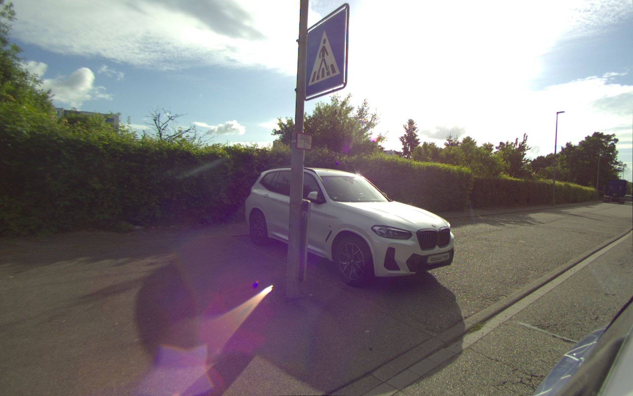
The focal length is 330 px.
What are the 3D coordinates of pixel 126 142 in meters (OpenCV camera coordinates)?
(-4.37, -1.18, 7.69)

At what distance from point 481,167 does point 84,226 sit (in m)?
22.2

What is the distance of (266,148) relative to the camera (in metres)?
10.5

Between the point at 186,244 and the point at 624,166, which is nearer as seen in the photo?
the point at 186,244

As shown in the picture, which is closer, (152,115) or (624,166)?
(152,115)

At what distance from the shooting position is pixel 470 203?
18.9m

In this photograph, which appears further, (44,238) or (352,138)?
(352,138)

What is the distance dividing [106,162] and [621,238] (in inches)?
624

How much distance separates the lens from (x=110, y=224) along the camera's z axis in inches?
288

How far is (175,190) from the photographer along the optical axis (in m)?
8.41

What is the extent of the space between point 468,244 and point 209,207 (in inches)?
273

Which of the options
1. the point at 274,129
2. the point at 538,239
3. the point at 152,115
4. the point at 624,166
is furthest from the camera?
the point at 624,166

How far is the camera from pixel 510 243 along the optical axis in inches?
350

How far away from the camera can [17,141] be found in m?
6.26

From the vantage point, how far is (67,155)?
22.4 ft

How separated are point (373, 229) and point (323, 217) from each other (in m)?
1.05

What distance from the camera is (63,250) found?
553 cm

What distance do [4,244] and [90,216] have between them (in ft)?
5.19

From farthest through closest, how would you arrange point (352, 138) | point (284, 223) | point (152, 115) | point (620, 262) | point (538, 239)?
point (152, 115) → point (352, 138) → point (538, 239) → point (620, 262) → point (284, 223)

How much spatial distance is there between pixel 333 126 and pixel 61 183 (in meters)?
10.1

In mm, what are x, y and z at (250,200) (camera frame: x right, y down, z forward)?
(-1389, 130, 7369)

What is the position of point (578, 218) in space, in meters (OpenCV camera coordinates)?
(14.96, 1.30, 18.37)

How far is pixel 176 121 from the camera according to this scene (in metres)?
20.2
